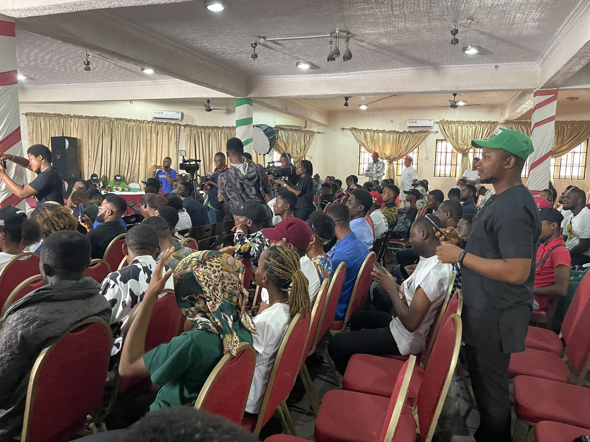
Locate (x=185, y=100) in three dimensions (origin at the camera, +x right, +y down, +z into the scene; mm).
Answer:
(-2875, -3184, 10960)

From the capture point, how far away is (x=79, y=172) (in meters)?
10.5

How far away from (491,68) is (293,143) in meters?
8.06

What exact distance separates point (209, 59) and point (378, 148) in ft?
27.1

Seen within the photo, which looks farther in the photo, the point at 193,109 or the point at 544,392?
the point at 193,109

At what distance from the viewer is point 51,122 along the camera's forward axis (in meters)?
10.2

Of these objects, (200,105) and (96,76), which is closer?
(96,76)

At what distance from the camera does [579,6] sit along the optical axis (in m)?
4.14

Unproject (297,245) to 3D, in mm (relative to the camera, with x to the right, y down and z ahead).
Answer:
(13, 137, 2354)

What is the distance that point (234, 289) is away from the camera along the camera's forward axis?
4.34 feet

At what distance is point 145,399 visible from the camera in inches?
66.6

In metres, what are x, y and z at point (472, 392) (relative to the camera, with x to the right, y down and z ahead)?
(1.06, 1.02, 2.47)

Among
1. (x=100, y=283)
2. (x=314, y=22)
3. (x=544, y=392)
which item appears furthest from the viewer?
(x=314, y=22)

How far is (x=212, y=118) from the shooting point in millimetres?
12294

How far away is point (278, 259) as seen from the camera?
1.63 m

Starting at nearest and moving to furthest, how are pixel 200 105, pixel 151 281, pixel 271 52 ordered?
pixel 151 281 < pixel 271 52 < pixel 200 105

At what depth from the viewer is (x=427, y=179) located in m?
13.6

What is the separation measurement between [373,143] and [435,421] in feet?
42.8

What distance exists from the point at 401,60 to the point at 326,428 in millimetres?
6153

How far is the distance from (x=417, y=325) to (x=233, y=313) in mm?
1062

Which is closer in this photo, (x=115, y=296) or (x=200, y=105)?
(x=115, y=296)

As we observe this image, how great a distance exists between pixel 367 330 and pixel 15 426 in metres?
1.59

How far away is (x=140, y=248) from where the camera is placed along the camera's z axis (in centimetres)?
211
